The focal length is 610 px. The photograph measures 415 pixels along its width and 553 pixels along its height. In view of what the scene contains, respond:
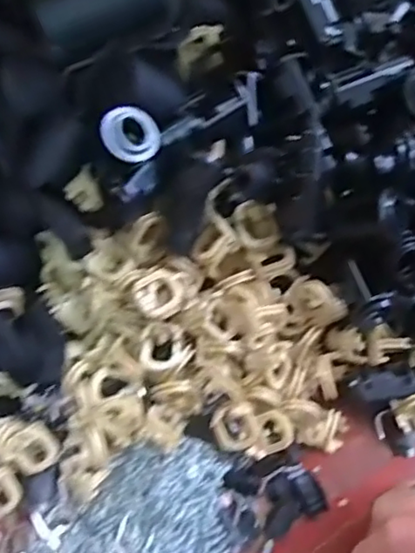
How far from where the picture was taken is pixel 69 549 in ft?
1.016

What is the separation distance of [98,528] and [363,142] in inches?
9.91

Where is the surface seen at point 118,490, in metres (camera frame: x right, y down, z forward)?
(-0.048, 0.115, 0.313)

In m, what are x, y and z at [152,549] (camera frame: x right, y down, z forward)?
(-0.029, 0.141, 0.299)

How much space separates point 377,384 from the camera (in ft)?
1.055

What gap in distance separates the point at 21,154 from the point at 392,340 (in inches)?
8.70

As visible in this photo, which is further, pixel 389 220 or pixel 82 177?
pixel 82 177

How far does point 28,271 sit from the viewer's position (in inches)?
13.83

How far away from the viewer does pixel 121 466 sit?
317 mm

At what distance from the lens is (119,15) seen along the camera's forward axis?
1.027ft

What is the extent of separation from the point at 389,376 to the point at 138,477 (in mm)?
145

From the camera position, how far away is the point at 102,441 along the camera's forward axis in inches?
12.02

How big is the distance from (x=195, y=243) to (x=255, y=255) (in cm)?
3.3

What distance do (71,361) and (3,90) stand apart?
0.141m

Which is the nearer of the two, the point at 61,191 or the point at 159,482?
the point at 159,482

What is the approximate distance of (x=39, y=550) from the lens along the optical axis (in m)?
0.306

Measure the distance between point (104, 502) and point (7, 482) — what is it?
0.172 ft

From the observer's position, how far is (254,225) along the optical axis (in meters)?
0.333

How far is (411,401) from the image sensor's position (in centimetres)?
32.5

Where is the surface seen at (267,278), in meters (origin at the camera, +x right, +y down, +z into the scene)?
(0.033, 0.002, 0.333)

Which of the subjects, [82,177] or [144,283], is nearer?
[144,283]
